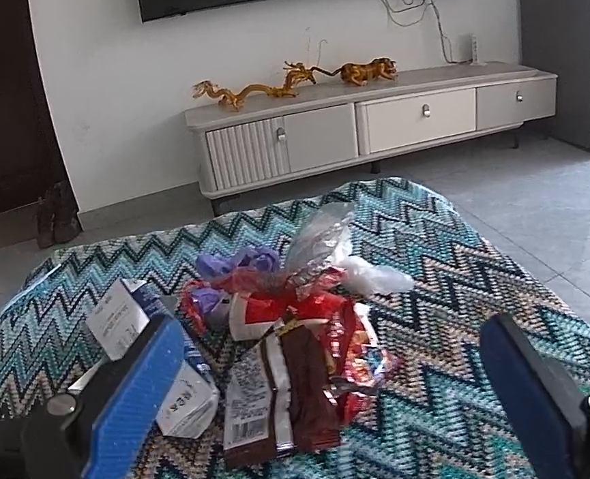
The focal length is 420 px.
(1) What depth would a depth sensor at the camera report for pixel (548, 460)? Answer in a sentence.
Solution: Pixel (548, 460) sits 0.2 feet from the camera.
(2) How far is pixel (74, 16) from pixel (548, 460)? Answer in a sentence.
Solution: The actual distance between pixel (74, 16) and pixel (548, 460) is close to 6.0 feet.
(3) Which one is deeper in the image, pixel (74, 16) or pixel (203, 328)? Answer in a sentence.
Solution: Measured from the camera, the farther of pixel (203, 328) and pixel (74, 16) is pixel (74, 16).
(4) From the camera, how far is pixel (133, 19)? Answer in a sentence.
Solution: Looking through the camera, pixel (133, 19) is about 4.6 feet away.
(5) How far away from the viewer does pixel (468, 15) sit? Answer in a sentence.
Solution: The distance between the camera and pixel (468, 15) comes out to 5.8 feet.
